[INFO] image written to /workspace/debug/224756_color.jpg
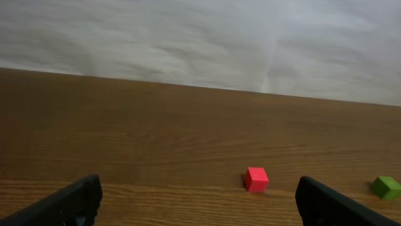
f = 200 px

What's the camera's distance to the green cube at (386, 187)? 0.330m
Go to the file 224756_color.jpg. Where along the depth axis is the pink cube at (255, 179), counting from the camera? 0.304m
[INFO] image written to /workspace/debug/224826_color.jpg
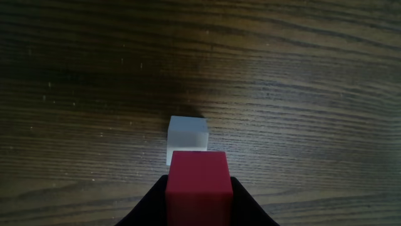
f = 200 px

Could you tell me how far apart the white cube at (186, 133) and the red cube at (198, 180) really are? 0.050m
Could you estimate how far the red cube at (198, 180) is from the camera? 0.081m
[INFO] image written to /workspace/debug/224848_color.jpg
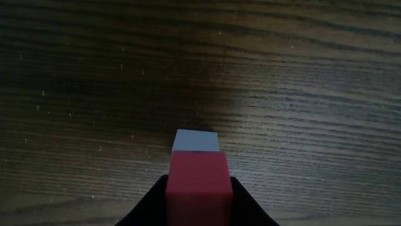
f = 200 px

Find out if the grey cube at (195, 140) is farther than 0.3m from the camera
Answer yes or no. No
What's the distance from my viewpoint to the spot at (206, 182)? 0.078m
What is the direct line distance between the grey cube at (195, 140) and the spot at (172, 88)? 0.034m
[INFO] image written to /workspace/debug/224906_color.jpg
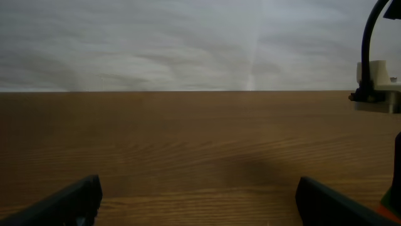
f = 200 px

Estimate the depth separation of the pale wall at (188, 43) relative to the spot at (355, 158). 0.192m
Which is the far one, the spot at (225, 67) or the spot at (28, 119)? The spot at (225, 67)
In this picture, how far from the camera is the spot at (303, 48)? 0.629m
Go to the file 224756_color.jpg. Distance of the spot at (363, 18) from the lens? 0.560m
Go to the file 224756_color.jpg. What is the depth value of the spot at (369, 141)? 0.479m
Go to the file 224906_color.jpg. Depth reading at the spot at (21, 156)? 0.358m
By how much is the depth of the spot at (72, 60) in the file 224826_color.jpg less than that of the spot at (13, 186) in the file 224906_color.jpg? 0.168m
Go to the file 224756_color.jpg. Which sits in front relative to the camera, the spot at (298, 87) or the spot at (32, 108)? The spot at (32, 108)
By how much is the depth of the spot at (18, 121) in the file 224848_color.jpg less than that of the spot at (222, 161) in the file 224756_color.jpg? 0.231m
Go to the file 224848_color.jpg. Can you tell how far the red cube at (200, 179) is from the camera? 0.080m
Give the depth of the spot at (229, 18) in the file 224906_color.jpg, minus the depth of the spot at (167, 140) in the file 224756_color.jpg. 0.168m
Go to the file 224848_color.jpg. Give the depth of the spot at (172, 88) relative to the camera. 0.122m
